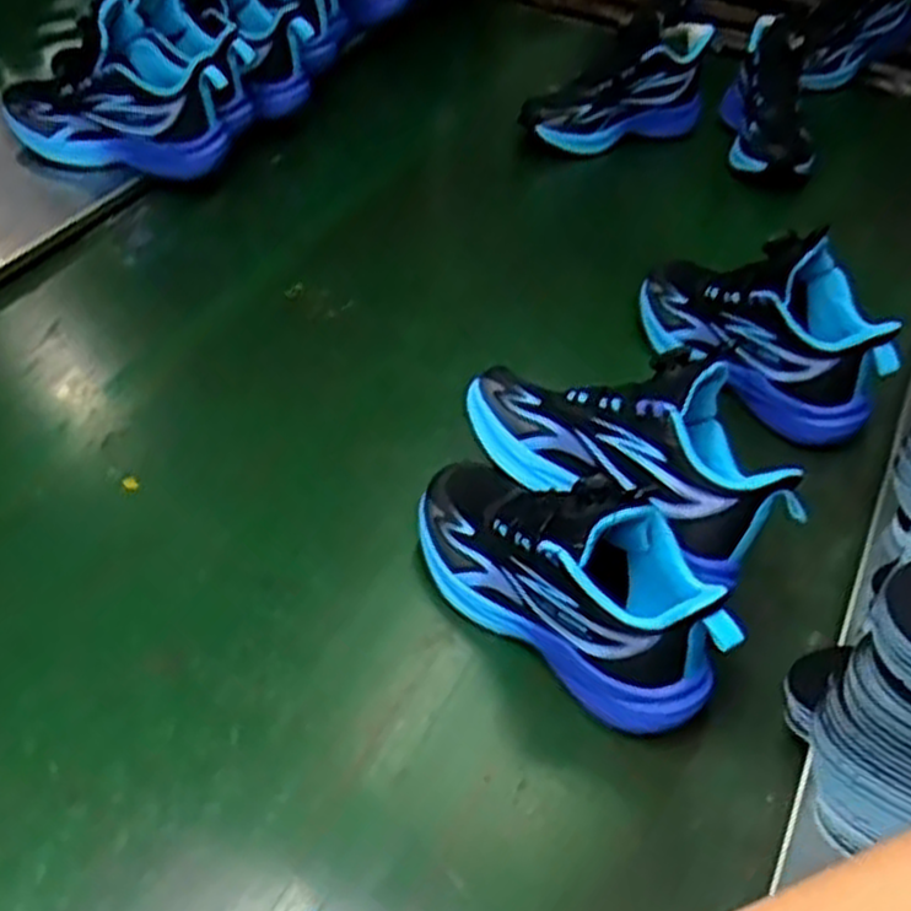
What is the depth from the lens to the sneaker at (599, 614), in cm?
64.4
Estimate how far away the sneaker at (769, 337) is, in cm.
81.9
